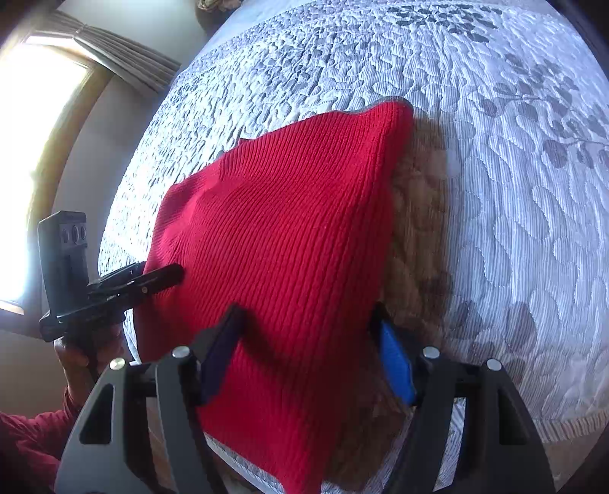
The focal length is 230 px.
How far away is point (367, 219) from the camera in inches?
4.44

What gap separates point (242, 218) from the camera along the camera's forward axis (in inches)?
5.70

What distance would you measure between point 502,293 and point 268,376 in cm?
13.6

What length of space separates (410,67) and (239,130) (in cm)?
22.5

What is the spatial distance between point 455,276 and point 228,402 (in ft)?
0.520

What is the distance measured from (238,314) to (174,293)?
0.271 ft

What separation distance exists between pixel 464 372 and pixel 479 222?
91 millimetres

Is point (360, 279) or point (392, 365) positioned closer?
point (392, 365)

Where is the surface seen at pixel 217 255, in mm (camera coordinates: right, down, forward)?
(-56, 3, 142)

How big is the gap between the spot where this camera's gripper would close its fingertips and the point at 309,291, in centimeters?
3.0

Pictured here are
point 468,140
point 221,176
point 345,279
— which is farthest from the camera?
point 221,176

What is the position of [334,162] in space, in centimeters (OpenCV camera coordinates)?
(1.9, -5.8, 14.6)

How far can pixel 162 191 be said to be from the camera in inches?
13.37

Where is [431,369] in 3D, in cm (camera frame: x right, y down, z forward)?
(4.4, 4.1, 6.5)

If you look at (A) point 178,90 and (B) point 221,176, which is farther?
(A) point 178,90

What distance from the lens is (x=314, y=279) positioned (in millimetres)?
106

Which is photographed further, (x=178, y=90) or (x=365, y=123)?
(x=178, y=90)

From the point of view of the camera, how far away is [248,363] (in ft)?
0.369

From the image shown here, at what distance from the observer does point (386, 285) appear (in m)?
0.136

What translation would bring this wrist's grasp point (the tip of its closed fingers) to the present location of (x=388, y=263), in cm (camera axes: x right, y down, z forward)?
(5.0, -2.8, 0.9)

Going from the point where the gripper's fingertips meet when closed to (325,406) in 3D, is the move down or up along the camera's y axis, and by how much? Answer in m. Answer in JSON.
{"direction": "down", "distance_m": 0.044}

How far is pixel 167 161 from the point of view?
0.371 m

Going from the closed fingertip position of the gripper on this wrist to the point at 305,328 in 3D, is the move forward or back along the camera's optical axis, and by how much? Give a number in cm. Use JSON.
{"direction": "back", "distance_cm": 2.8}

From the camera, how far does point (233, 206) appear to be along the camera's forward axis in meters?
0.158

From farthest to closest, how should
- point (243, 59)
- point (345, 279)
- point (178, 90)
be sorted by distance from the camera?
point (178, 90) → point (243, 59) → point (345, 279)

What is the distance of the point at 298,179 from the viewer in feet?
0.498

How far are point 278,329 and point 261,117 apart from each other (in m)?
0.254
